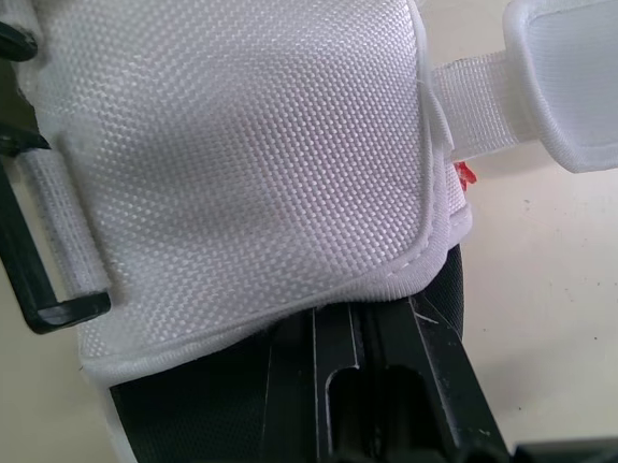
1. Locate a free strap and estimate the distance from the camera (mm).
(572, 85), 85mm
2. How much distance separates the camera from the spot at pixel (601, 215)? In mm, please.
Roughly 163mm
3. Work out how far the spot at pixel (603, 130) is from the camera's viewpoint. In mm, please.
Roughly 85mm
